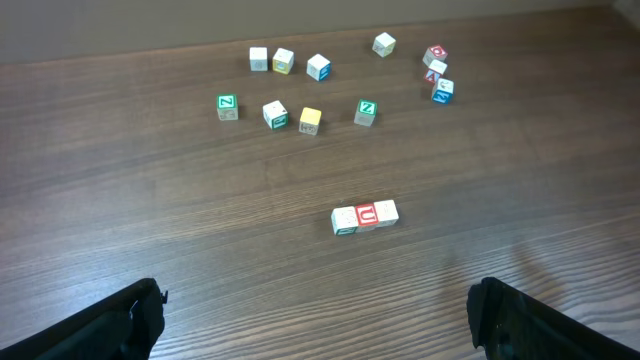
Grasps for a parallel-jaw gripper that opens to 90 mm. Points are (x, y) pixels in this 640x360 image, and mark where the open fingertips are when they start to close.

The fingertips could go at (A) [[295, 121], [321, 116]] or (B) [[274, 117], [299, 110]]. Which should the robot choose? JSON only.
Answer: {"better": "A", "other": "misses"}

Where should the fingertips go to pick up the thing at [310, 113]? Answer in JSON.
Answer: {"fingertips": [[295, 121], [324, 128]]}

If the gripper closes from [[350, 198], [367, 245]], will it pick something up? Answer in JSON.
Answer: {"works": true}

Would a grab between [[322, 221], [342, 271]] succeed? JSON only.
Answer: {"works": false, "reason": "slips"}

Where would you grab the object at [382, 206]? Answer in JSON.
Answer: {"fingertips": [[358, 204], [367, 238]]}

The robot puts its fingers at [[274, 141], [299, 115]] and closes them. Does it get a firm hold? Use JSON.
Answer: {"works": false, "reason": "slips"}

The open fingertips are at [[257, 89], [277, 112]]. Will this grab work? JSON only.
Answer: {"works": false, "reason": "finger_hits_object"}

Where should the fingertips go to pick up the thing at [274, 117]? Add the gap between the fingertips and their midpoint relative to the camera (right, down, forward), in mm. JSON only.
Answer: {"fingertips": [[261, 130], [288, 107]], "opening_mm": 66, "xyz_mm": [-76, -104, 544]}

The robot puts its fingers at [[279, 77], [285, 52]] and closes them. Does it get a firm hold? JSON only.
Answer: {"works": true}

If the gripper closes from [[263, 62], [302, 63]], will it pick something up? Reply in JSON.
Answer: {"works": false, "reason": "blocked"}

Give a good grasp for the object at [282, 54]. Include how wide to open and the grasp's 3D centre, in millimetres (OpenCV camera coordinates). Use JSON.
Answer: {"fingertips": [[278, 78], [296, 55]], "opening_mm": 69, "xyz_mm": [-60, -213, 602]}

